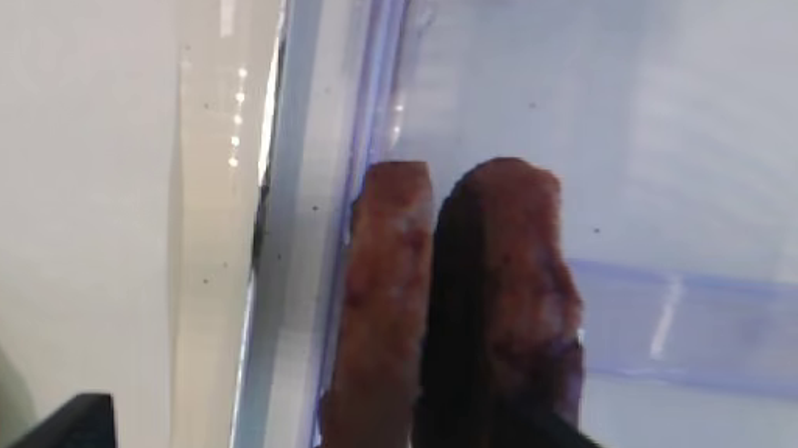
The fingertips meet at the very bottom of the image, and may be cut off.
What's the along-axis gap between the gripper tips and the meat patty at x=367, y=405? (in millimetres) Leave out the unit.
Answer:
7
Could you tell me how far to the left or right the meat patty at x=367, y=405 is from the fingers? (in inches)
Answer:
0.4 right
